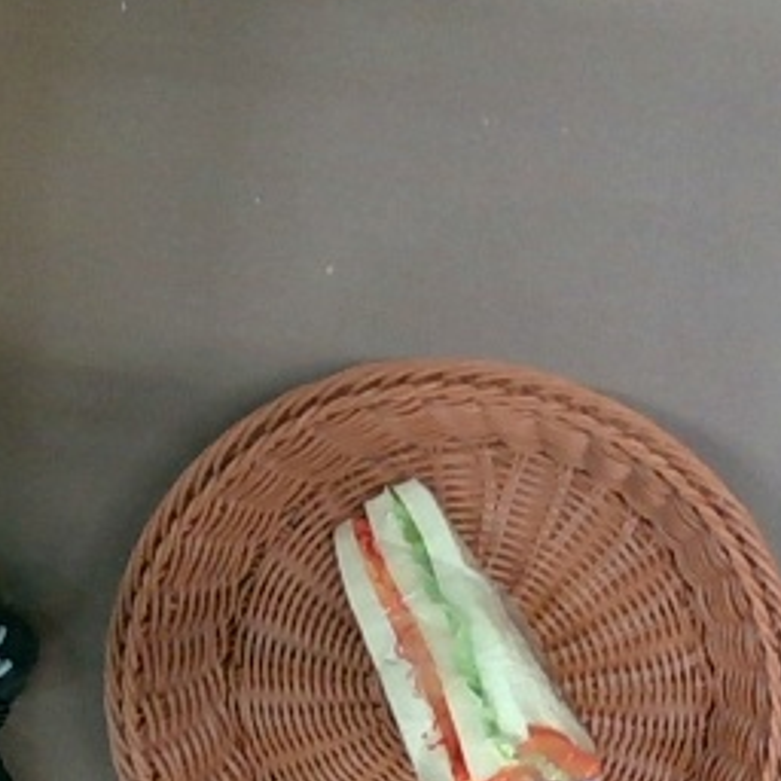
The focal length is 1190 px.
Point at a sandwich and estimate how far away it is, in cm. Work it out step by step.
Pixel: (501, 748)
Edges: (388, 701), (517, 624)
Span in pixels = √((517 − 388)² + (701 − 624)²) = 150 px
Actual span ≈ 5.7 cm
Depth = focal length × actual span / span in pixels = 1190 × 5.7 / 150 = 45.2 cm
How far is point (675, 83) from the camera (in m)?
0.489
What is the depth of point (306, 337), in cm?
51.7
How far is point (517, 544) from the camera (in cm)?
51.4
